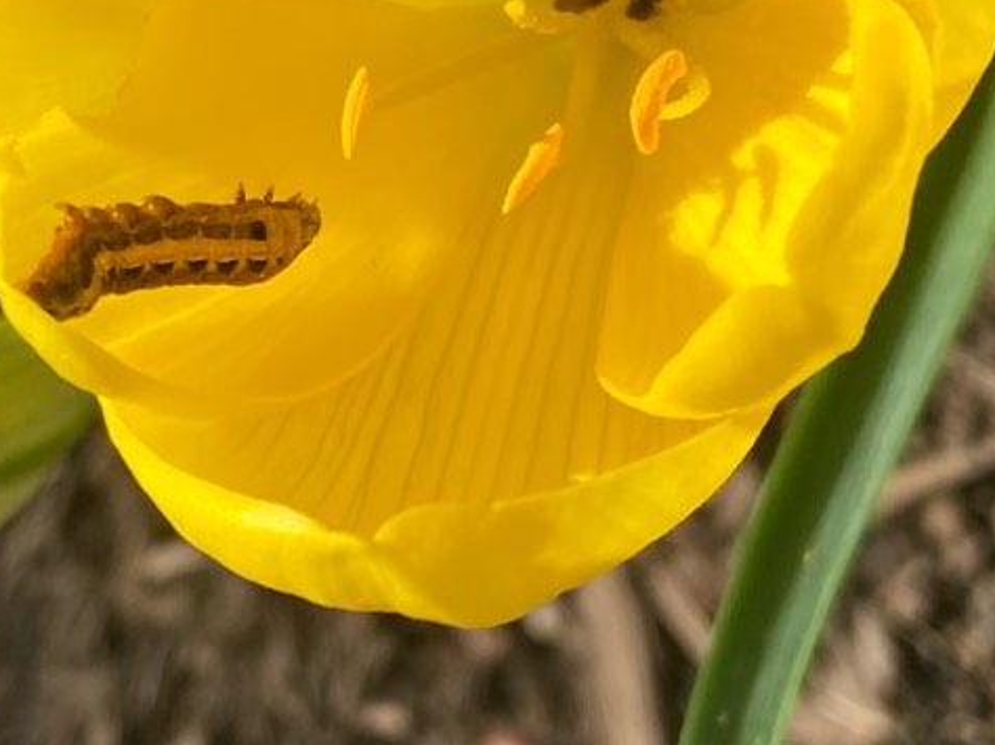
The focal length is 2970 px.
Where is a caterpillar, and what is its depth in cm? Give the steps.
Location: (168, 248)
Edges: (26, 282), (320, 221)
Apparent size = sqrt((320 - 26)^2 + (282 - 221)^2) = 300 px
True size: about 1.3 cm
Depth = focal length * true size / apparent size = 2970 * 1.3 / 300 = 12.9 cm
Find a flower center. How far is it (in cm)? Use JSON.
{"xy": [561, 9], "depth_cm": 14.3}
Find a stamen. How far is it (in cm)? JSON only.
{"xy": [660, 97], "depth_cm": 13.7}
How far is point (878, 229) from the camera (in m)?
0.120
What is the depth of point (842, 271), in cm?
12.0
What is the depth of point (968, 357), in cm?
18.1
